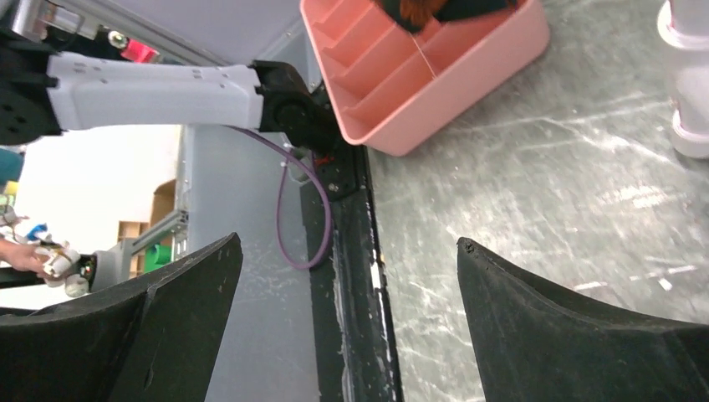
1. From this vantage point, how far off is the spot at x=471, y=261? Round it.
13 centimeters.
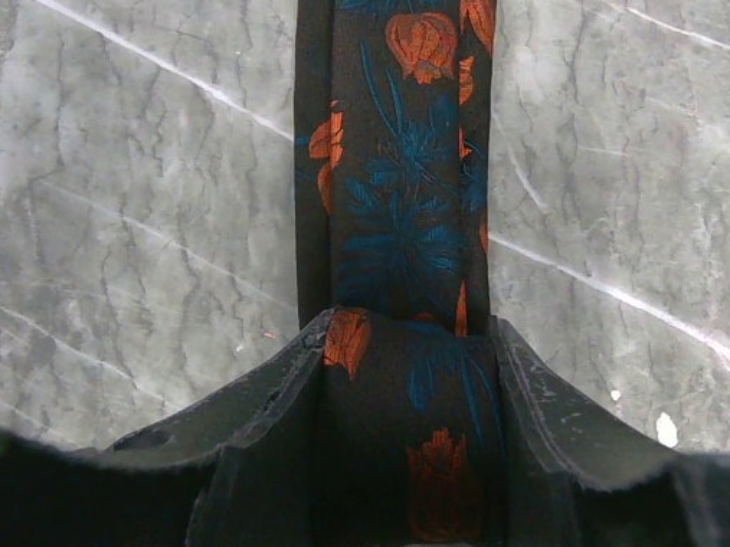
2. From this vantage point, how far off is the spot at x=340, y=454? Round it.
11 centimeters.
